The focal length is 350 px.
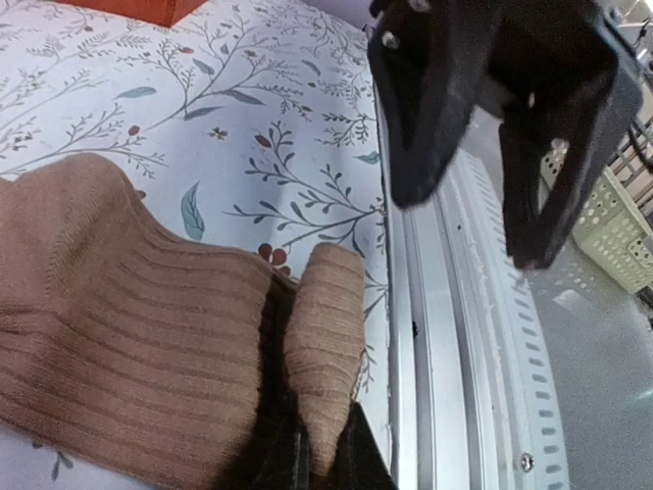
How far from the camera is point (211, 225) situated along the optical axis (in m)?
0.14

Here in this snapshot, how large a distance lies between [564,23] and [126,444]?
0.584 ft

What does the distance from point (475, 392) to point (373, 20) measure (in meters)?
0.58

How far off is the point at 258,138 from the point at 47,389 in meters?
0.16

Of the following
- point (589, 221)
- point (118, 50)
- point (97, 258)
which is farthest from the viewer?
point (589, 221)

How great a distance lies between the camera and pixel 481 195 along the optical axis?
27.4cm

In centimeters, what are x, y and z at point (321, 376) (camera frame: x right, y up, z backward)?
(0.0, -3.5, -8.5)

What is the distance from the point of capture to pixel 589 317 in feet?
0.84

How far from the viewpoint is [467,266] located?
0.658 ft

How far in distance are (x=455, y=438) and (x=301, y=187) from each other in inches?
5.52

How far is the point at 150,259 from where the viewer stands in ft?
0.36

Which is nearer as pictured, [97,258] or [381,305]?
[97,258]

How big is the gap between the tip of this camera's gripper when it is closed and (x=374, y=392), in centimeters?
3.7

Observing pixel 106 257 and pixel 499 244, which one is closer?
pixel 106 257

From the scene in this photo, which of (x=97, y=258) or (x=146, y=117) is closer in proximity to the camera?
(x=97, y=258)

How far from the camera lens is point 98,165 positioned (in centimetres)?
10.1

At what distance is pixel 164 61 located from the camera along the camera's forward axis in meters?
0.19

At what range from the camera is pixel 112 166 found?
0.346ft

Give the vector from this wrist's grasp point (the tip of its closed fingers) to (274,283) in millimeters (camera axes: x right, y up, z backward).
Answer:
(-17, 37, -27)

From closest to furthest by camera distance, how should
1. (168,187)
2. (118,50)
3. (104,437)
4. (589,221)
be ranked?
(104,437) < (168,187) < (118,50) < (589,221)

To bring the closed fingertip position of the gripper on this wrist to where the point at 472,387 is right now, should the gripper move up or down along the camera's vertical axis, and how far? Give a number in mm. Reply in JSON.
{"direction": "down", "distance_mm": 19}

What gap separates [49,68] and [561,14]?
0.804 feet

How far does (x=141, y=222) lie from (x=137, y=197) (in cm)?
1.1

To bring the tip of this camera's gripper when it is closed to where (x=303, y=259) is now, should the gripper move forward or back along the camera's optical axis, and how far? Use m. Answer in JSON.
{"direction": "forward", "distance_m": 0.054}

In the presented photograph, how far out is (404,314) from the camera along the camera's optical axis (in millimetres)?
155

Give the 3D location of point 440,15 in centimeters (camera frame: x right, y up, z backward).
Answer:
(2.9, 5.6, -7.1)

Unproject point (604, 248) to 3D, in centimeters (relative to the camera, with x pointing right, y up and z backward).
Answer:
(34.3, -1.0, -32.9)
